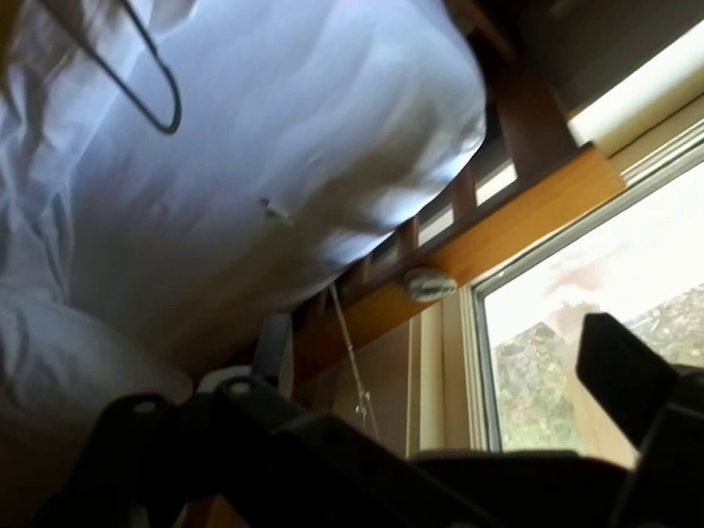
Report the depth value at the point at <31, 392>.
~92.8 centimetres
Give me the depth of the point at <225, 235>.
~80.0 centimetres
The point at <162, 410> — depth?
~10.6 centimetres
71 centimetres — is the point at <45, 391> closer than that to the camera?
no
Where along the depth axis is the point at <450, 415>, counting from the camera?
~58.6 centimetres
